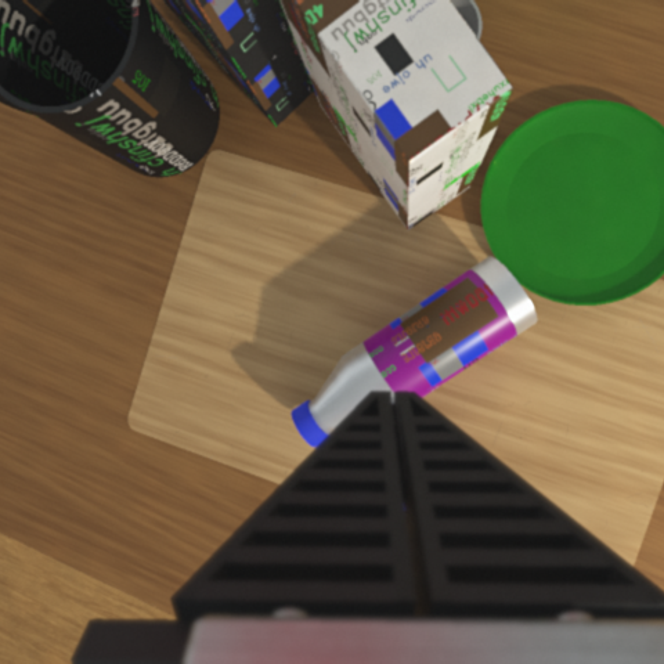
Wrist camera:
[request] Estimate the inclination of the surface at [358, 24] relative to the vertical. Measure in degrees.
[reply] 90
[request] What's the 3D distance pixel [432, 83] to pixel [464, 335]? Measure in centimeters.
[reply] 14.4
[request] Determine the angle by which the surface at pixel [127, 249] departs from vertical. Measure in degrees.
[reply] 90
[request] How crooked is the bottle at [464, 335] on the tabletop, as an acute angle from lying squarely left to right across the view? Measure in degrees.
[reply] 34
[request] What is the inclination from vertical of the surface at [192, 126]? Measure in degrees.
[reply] 1
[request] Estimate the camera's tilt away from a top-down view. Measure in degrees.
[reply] 9
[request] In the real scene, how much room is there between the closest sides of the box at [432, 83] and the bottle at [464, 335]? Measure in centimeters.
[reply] 4.9
